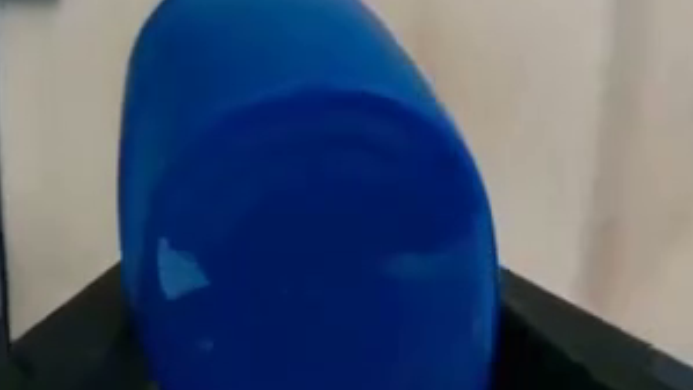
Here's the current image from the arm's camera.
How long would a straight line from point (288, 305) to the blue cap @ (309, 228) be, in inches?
0.3 inches
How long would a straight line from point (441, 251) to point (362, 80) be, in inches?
0.8 inches
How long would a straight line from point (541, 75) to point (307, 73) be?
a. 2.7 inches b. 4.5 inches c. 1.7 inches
b
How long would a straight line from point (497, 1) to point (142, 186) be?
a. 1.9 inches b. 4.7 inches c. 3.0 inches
b
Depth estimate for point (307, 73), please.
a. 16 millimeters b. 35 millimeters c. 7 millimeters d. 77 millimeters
d
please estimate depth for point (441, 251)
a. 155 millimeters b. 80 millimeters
b
